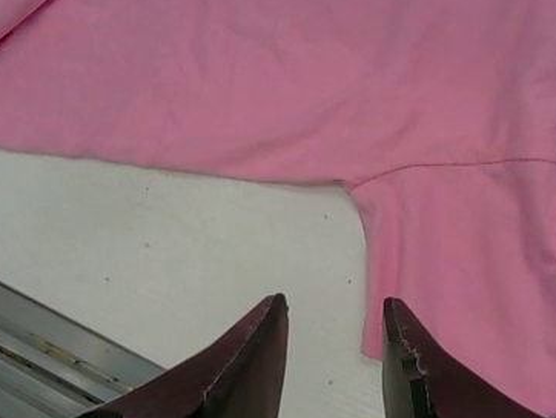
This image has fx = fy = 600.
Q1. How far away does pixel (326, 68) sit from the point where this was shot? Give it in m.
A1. I'd estimate 0.391m.

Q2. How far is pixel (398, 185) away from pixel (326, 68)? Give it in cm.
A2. Roughly 9.0cm in a straight line.

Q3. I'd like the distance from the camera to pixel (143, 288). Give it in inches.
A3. The camera is 16.5in from pixel (143, 288).

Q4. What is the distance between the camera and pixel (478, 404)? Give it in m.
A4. Looks like 0.077m.

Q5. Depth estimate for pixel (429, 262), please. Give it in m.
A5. About 0.351m.

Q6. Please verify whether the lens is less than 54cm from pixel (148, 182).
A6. yes

